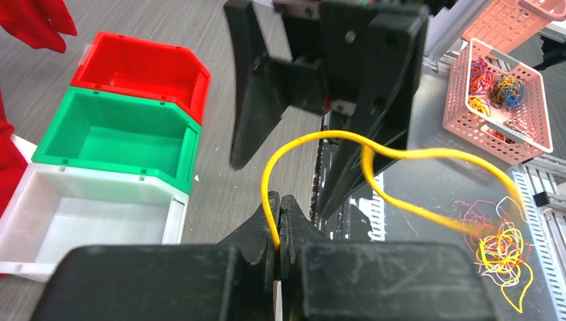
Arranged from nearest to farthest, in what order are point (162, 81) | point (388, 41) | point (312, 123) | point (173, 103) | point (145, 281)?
point (145, 281) → point (388, 41) → point (173, 103) → point (162, 81) → point (312, 123)

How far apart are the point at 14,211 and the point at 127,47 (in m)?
0.292

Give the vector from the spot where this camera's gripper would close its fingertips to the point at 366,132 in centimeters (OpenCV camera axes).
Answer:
(5.0, -3.5, 1.7)

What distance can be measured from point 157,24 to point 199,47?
4.04 inches

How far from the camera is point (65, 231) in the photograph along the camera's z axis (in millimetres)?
374

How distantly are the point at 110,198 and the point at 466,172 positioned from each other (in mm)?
678

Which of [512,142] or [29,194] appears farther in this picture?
[512,142]

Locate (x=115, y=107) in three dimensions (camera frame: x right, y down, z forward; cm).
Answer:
(-24.2, -7.9, 41.5)

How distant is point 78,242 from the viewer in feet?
1.217

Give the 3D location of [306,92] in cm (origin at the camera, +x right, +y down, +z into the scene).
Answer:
(1.9, -5.6, 23.2)

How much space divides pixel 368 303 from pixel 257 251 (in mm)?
46

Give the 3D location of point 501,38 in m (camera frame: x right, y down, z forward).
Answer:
(0.645, -0.364, 0.841)

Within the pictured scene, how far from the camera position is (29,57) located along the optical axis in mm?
483

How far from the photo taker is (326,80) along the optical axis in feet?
0.724

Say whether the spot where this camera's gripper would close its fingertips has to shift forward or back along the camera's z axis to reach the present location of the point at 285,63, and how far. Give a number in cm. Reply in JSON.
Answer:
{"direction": "forward", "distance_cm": 7.2}

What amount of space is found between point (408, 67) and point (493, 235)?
55.8 cm

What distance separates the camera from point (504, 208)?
59.8 centimetres

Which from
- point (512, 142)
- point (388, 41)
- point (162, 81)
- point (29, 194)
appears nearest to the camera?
point (388, 41)

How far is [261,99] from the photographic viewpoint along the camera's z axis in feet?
0.745

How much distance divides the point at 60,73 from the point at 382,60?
0.554 metres

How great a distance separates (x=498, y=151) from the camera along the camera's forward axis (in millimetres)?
657

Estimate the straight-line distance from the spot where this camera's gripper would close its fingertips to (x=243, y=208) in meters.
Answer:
0.317

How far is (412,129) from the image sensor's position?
25.55 inches

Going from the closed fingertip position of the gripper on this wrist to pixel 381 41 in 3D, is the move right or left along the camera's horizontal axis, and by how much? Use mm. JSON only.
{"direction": "right", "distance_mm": 52}

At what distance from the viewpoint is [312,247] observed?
35 millimetres

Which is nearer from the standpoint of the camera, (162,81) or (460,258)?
(460,258)
